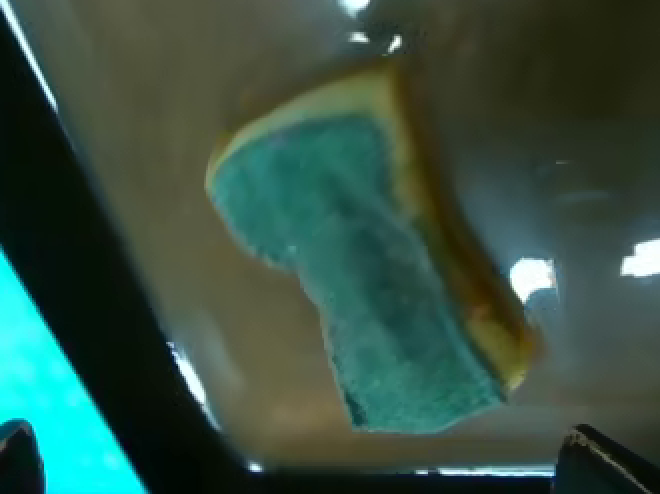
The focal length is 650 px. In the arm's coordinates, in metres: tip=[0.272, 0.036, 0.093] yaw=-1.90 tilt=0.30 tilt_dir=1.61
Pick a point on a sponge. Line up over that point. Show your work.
Sponge: pixel (325, 191)
Spot straight below the gripper: (393, 182)
Gap right in the picture ≈ -0.018 m
Gap up in the picture ≈ -0.005 m
Picture right, in the arm's axes = (cos(yaw), sin(yaw)) = (cos(-1.90), sin(-1.90)) = (-0.323, -0.946)
Picture up, in the arm's axes = (-sin(yaw), cos(yaw)) = (0.946, -0.323)
Move = gap right · picture right + gap up · picture up = -0.018 · (-0.323, -0.946) + (-0.005) · (0.946, -0.323) = (0.001, 0.019) m
Target = tip + move = (0.272, 0.036) + (0.001, 0.019) = (0.273, 0.055) m
Distance to move = √(0.001² + 0.019²) = 0.019 m
Lined up before the move (within 0.02 m)? 0.019 < 0.02, so yes
